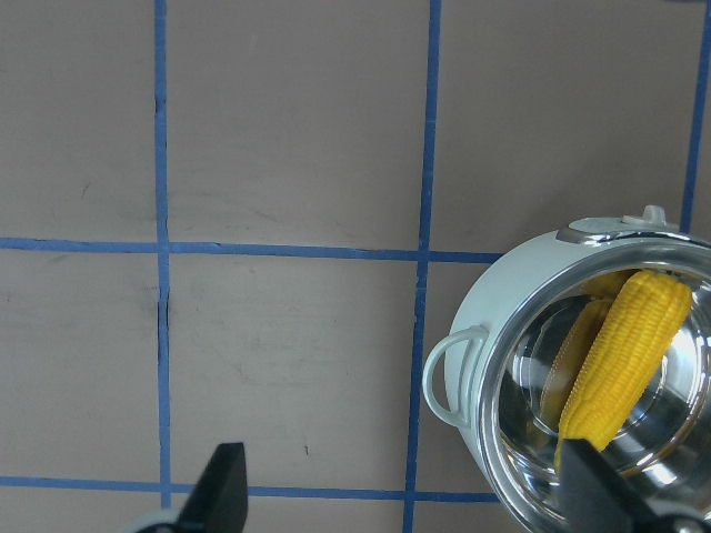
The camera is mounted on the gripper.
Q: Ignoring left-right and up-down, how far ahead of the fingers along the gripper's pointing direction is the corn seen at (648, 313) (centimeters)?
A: 23.0
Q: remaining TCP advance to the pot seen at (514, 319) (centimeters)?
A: 18.5
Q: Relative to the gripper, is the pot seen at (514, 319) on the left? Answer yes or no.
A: no
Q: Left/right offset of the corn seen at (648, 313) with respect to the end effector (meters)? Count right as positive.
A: 0.208
